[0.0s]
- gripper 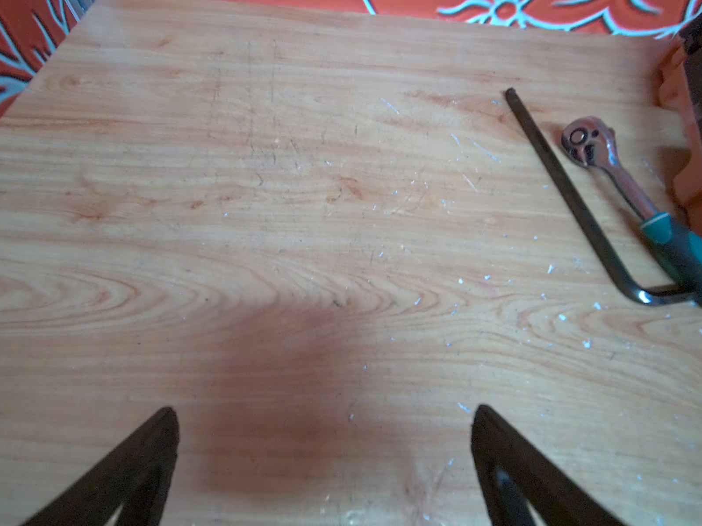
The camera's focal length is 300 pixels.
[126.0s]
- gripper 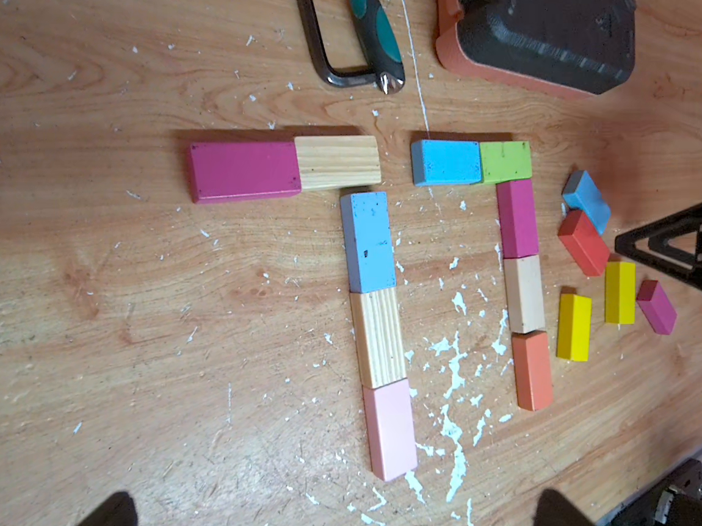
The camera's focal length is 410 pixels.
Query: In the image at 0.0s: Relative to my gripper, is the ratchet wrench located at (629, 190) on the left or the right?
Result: To bring the tool in line with the ratchet wrench located at (629, 190), nudge it right.
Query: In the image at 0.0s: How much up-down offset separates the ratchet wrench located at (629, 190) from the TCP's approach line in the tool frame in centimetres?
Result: For the arm to point straight at the ratchet wrench located at (629, 190), its up/down shift in the gripper's own frame is 3.0 cm up.
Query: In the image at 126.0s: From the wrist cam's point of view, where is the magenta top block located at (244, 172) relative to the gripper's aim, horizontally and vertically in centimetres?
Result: You point straight at the magenta top block located at (244, 172) after moving 4.9 cm left and 3.6 cm up.
